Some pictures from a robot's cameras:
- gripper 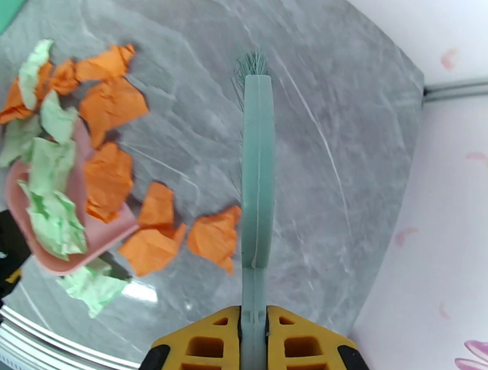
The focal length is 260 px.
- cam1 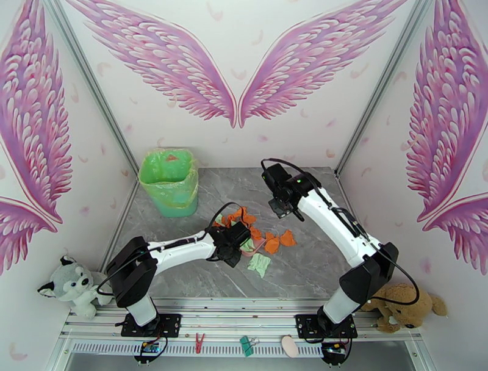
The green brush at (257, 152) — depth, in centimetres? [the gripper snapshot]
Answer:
Roughly 7.5 cm from the viewpoint.
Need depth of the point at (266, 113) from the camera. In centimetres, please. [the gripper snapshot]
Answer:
Close to 7.9 cm.
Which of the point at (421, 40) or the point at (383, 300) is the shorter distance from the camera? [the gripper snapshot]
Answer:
The point at (421, 40), by the look of it.
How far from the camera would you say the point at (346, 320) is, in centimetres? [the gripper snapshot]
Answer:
The camera is 41.0 cm from the point at (346, 320).
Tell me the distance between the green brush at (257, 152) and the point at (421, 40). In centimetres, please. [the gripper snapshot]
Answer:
About 52.6 cm, straight-line.
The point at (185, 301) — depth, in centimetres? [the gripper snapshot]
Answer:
31.1 cm, roughly.
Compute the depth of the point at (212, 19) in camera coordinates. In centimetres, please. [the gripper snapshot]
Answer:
Roughly 29.2 cm from the viewpoint.
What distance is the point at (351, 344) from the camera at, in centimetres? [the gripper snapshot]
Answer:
About 6.1 cm from the camera.
